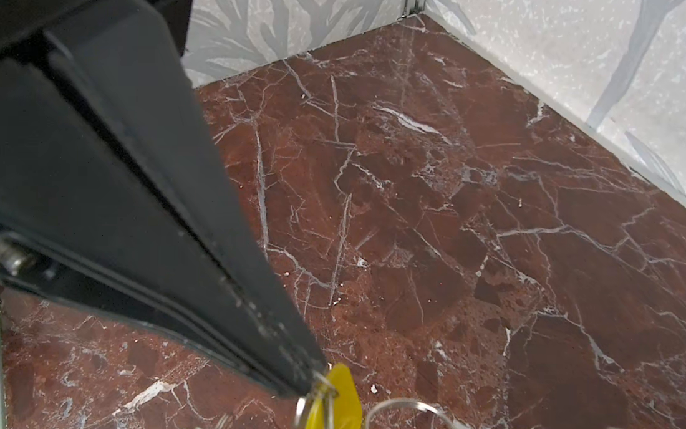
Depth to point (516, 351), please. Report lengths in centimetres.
39.2 cm
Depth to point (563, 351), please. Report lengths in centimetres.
39.4 cm
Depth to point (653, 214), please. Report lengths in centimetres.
49.6 cm
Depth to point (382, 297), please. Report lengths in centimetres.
42.2 cm
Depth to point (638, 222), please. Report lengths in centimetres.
48.7 cm
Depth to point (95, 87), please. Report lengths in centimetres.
7.0 cm
